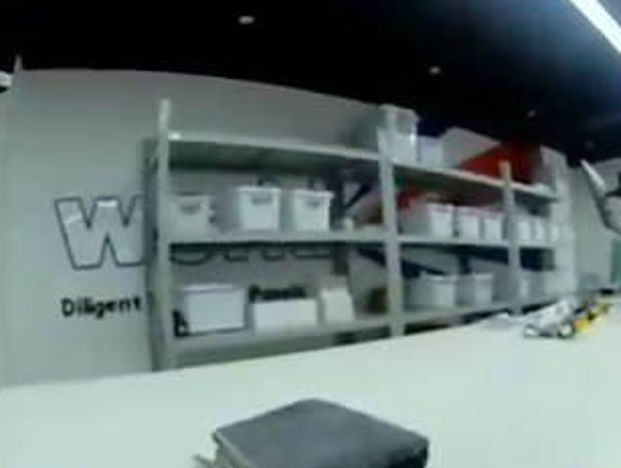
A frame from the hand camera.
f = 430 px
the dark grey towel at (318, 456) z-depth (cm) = 34
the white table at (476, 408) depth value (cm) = 57
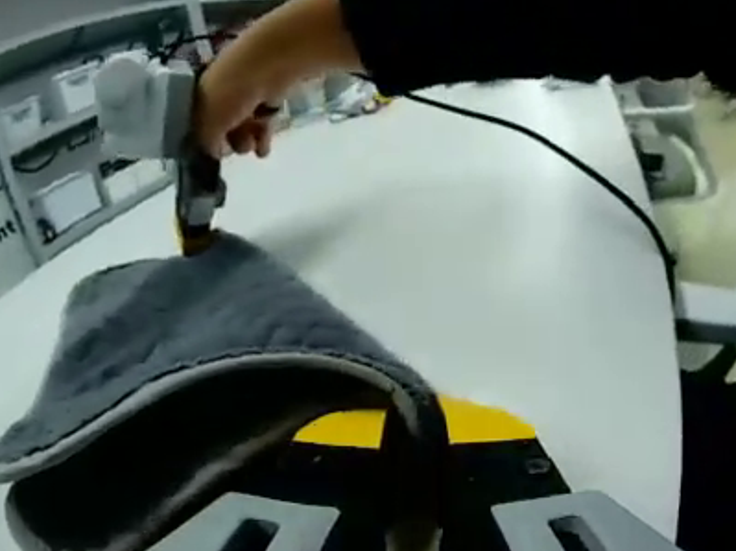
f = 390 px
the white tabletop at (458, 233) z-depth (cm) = 25
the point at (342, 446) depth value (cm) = 9
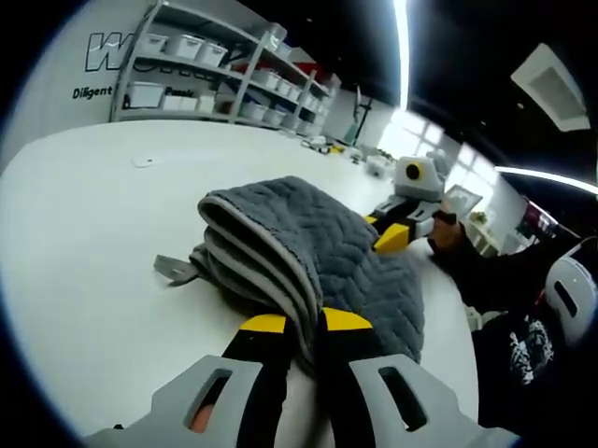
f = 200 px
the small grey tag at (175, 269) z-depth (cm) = 13
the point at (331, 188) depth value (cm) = 50
